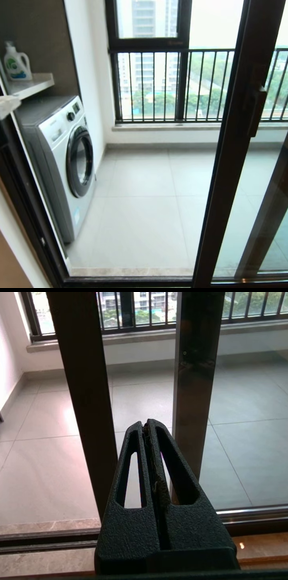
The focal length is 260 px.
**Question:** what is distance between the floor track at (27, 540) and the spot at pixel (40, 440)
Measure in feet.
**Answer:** 2.0 feet.

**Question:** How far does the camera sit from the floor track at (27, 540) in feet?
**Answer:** 3.1 feet.

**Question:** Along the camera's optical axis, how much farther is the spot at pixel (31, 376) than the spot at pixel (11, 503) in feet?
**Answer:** 2.5 feet.

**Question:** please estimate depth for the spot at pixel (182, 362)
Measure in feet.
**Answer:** 1.7 feet.

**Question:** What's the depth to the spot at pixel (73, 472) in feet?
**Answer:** 4.2 feet.

